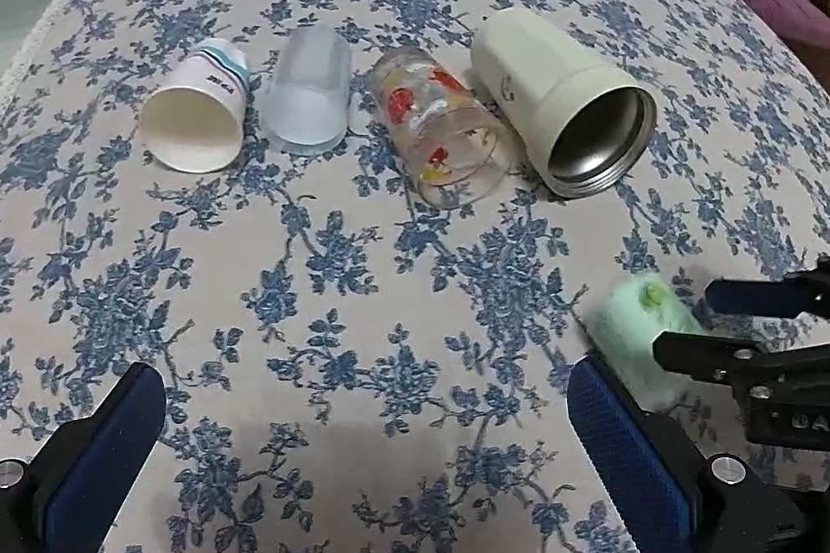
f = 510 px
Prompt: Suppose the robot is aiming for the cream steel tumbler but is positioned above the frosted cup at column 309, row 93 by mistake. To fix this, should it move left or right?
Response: right

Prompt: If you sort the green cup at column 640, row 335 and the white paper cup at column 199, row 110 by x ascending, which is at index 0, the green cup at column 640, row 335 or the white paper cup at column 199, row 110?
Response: the white paper cup

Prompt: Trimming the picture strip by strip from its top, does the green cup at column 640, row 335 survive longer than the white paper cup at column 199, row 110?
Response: yes

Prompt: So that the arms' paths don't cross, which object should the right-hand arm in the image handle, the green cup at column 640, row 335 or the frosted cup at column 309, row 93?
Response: the green cup

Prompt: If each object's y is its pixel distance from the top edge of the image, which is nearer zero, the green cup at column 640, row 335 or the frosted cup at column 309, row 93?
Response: the frosted cup

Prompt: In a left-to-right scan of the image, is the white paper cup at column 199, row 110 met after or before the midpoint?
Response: before

